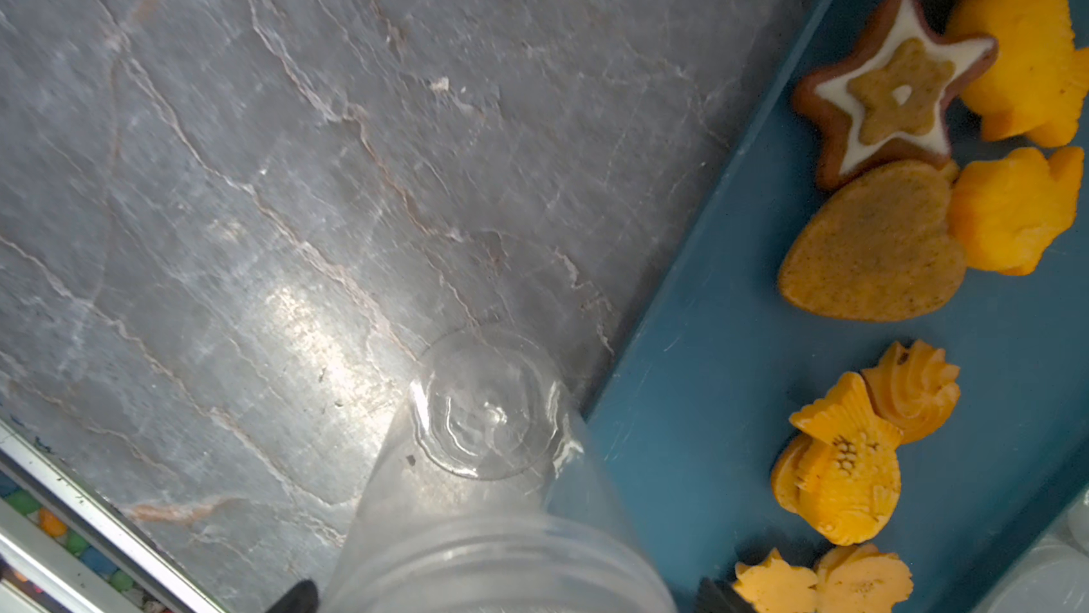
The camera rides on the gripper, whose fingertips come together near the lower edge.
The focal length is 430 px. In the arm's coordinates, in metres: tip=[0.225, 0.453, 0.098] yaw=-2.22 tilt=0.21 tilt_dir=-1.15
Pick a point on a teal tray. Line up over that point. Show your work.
Teal tray: pixel (728, 359)
Going straight down, the gripper lands at: (487, 435)
Offset right in the picture ≈ 0.095 m
Offset up in the picture ≈ 0.030 m
Picture right, in the arm's axes = (cos(yaw), sin(yaw)) = (cos(-2.22), sin(-2.22)) = (-0.605, -0.797)
Picture up, in the arm's axes = (-sin(yaw), cos(yaw)) = (0.797, -0.605)
Move = offset right × picture right + offset up × picture up = 0.095 × (-0.605, -0.797) + 0.030 × (0.797, -0.605) = (-0.034, -0.094) m
Target = tip + move = (0.225, 0.453) + (-0.034, -0.094) = (0.191, 0.359) m
Length of the move = √((-0.034)² + (-0.094)²) = 0.100 m
Already lined up (within 0.02 m)? 0.100 ≥ 0.02, so no
